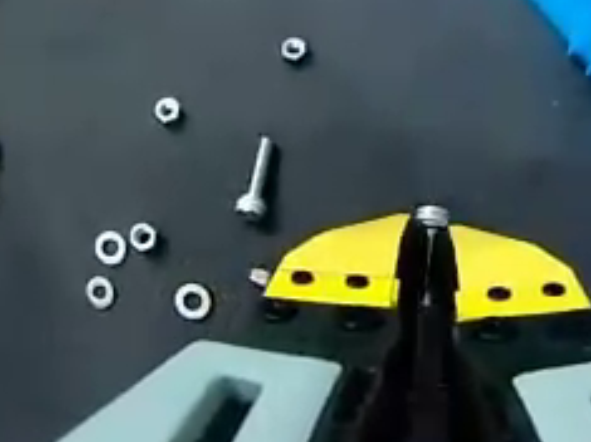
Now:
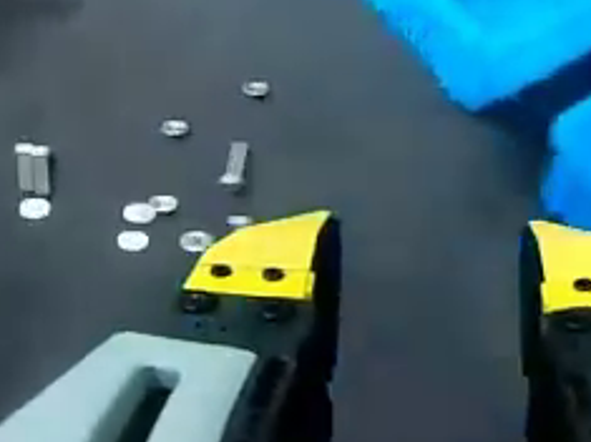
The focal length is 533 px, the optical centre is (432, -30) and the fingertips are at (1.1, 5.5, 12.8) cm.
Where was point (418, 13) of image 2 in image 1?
out of view
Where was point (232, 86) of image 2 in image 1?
[264, 42]
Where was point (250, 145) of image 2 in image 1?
[277, 141]
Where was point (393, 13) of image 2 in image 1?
out of view
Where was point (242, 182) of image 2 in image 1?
[262, 203]
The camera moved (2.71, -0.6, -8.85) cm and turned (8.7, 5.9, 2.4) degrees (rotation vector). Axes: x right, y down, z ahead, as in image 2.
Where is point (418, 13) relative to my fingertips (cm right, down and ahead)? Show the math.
In image 1: out of view, so can't triangulate
Depth ~ 26.9 cm
Right of the camera = (x - centre x) * depth / focal length = (418 - 432) * 26.9 / 533 = -0.7 cm
Down from the camera = (y - centre y) * depth / focal length = (13 - (-30)) * 26.9 / 533 = 2.2 cm
From the fingertips = (right, down, depth) - fingertips = (-0.7, 2.2, 26.9) - (1.1, 5.5, 12.8) = (-1.8, -3.3, 14.1) cm
If I closed now, would that point be between the fingertips? no
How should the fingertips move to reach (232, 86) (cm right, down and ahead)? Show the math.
In image 1: (264, 42)
Lens distortion: too large to triangulate
Depth ~ 24.6 cm
Right of the camera ~ -9.9 cm
Down from the camera ~ 5.8 cm
From the fingertips = (right, down, depth) - fingertips = (-9.9, 5.8, 24.6) - (1.1, 5.5, 12.8) = (-11.0, 0.3, 11.8) cm
If I closed now, would that point be between the fingertips? no
